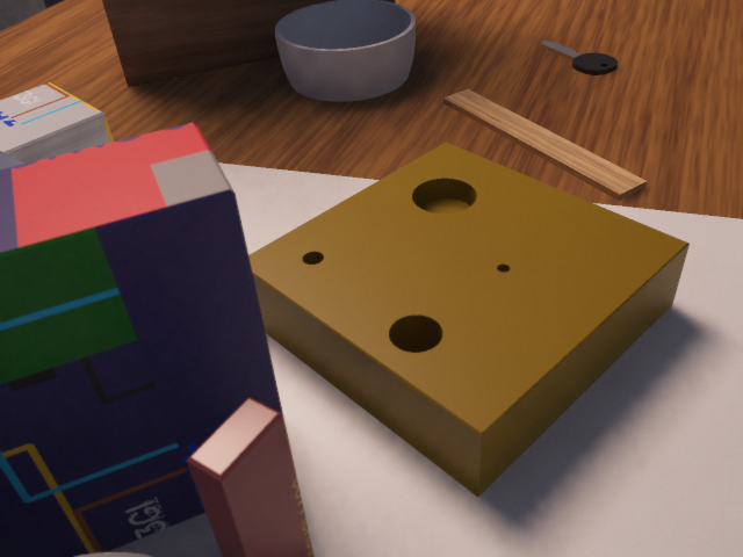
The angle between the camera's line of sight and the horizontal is 40°.
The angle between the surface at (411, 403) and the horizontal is 90°.
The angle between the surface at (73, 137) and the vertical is 0°.
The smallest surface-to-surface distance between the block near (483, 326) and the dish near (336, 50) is 11 cm.
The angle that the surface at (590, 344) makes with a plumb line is 1°.
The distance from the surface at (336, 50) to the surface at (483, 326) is 22 cm.
